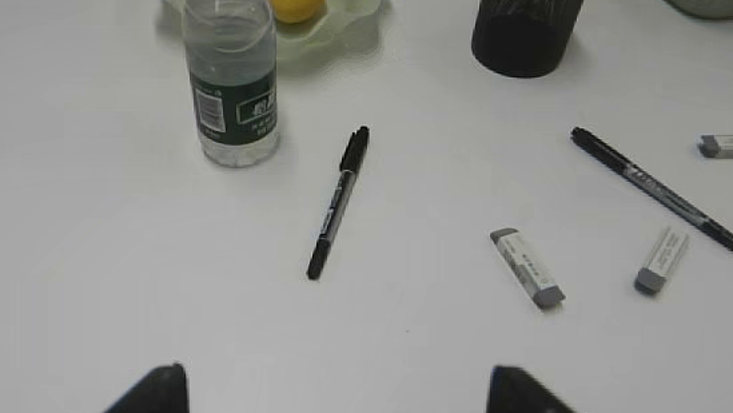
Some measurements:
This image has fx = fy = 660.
- Seen from behind a backlit sign showing this photo, does the grey-and-white eraser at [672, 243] appear to the right or left of the bottle at [230, 27]?
- left
- Which image direction, left or right, takes a centred tool toward the bottle at [230, 27]?
- left
- Pulling the grey-and-white eraser toward the side edge of the photo it's farthest from: left or right?
- left
